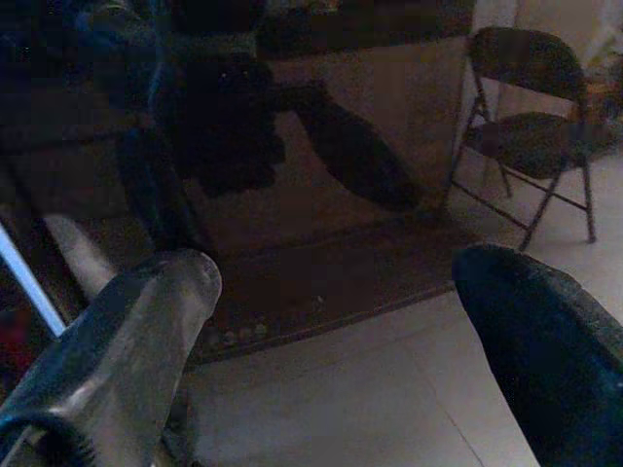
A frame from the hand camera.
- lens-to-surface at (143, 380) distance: 63 millimetres.
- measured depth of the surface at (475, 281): 89 millimetres.
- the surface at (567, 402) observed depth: 64 millimetres.
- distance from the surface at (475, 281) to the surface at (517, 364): 20 millimetres.
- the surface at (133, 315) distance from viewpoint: 64 millimetres.
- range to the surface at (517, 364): 75 millimetres.
